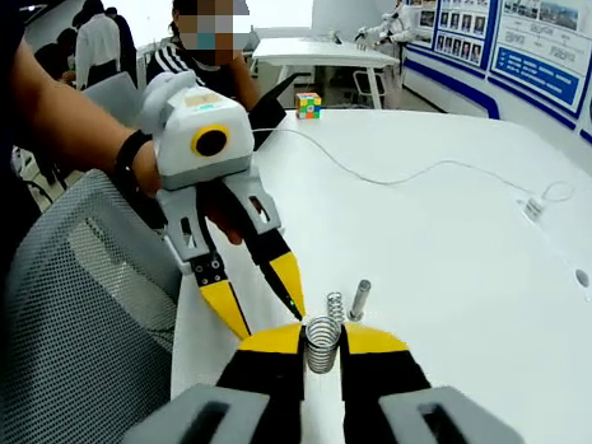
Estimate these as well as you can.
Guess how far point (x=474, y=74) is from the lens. 215 cm
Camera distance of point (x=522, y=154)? 56 cm
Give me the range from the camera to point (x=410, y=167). 48 cm
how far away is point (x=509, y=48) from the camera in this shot 151 cm
